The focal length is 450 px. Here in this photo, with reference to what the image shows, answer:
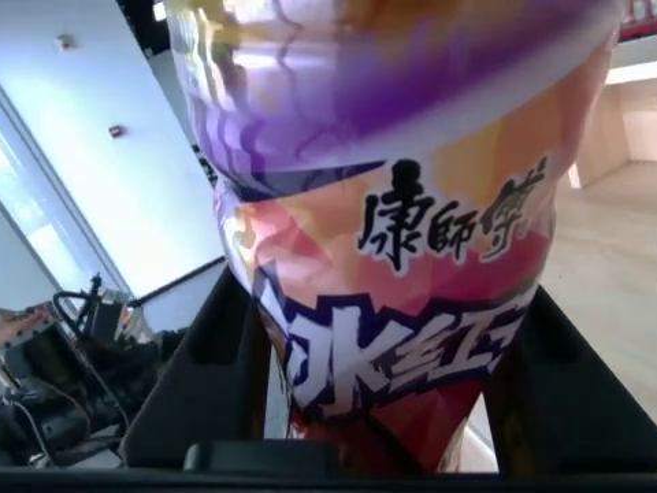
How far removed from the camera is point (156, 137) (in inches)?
141.31

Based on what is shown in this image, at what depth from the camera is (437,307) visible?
69mm

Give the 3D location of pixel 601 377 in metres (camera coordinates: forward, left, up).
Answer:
(0.075, -0.047, -0.023)

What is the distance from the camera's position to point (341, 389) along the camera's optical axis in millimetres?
78

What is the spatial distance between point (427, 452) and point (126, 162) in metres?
3.966

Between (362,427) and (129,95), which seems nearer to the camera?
(362,427)

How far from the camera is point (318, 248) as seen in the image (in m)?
0.065

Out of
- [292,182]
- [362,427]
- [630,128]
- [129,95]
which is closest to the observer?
[292,182]

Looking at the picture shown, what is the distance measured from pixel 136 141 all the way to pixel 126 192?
42.9cm

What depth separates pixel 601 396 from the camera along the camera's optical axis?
72 millimetres

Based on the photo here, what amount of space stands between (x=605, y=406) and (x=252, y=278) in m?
0.061

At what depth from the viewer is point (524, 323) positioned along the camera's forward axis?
8.6 centimetres

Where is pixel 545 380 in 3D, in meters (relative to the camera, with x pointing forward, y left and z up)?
(0.075, -0.037, -0.023)

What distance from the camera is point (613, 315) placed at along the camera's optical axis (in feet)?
1.361

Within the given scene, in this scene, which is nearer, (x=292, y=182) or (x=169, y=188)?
(x=292, y=182)

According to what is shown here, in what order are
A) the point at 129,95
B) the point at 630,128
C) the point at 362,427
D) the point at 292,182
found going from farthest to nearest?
1. the point at 129,95
2. the point at 630,128
3. the point at 362,427
4. the point at 292,182

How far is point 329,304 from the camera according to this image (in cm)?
6.9

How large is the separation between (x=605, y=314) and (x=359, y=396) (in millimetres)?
433

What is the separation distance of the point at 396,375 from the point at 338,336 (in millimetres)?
14

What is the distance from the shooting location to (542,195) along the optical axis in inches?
2.51

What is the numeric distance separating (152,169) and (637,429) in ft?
12.937

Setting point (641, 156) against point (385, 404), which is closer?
point (385, 404)

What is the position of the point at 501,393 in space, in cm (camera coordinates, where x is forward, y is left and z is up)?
(8.7, -3.4, -2.9)
